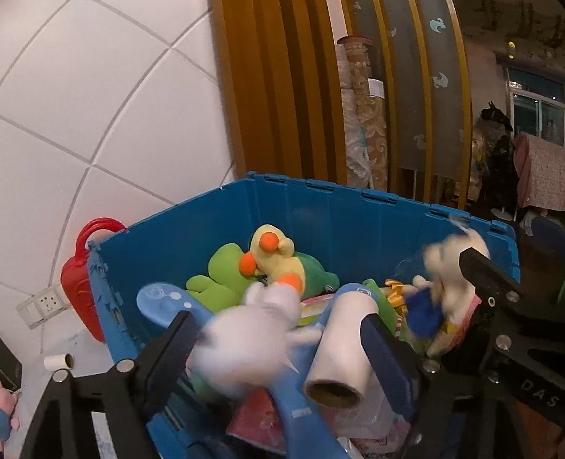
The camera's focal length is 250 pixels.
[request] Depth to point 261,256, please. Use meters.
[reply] About 0.463m.
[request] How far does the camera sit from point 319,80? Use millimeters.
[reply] About 802mm.
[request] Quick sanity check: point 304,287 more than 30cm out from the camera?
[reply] Yes.
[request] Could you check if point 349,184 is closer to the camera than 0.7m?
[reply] No.
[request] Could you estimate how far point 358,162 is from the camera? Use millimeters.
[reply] About 1013mm.
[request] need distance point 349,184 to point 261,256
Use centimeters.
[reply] About 71.3cm.
